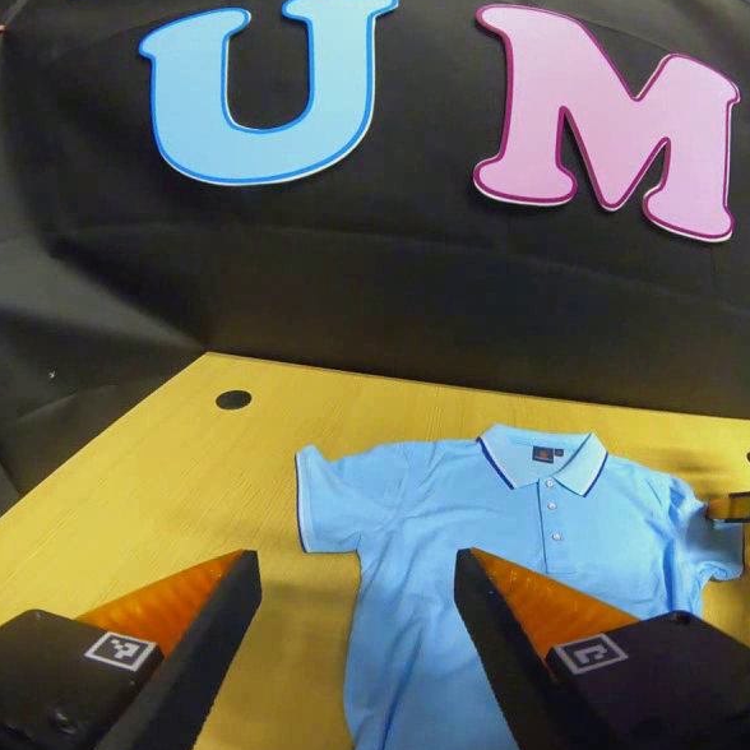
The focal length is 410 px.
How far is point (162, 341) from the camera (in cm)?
63.5
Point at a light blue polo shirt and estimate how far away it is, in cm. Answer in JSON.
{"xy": [524, 495], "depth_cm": 42.5}
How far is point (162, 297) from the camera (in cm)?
57.5
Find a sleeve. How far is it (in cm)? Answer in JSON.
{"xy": [348, 489], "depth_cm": 42.1}
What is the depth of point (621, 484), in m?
0.417
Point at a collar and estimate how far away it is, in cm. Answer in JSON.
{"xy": [575, 476], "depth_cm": 44.1}
